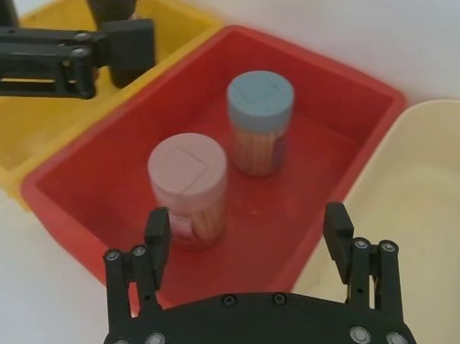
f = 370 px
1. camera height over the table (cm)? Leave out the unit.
27
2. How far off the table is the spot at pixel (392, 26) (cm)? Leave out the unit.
11
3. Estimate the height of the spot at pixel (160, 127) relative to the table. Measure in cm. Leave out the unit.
3
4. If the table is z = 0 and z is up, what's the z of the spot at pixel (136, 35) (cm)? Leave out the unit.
19
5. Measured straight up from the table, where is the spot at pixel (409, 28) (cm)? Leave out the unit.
11
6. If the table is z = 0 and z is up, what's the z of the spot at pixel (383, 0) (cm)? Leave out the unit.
12
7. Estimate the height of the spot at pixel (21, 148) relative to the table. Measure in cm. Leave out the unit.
0
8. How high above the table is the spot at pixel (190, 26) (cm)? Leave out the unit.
5
